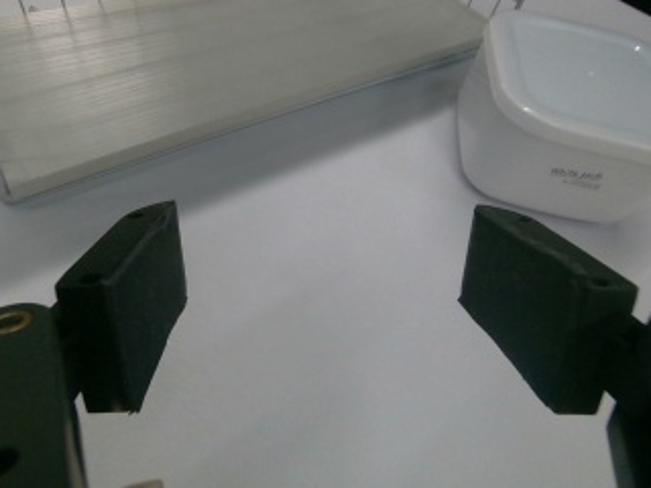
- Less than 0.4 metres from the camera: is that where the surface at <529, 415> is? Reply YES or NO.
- YES
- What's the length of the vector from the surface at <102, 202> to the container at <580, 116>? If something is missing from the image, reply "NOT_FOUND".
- Approximately 0.245 metres
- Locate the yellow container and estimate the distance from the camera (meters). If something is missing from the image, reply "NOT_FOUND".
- NOT_FOUND
